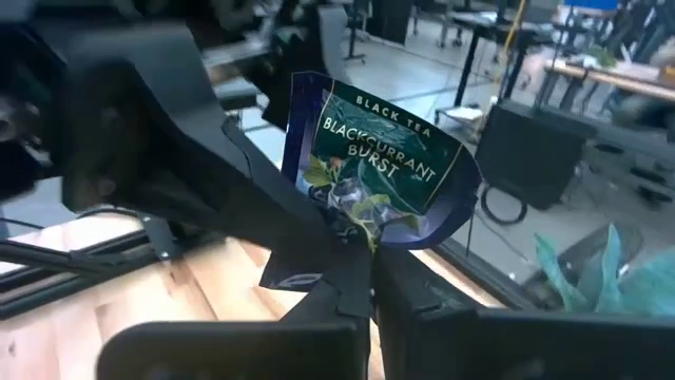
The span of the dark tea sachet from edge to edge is 47 millimeters.
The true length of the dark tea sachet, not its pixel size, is 68 millimeters.
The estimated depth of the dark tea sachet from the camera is 115 millimeters.
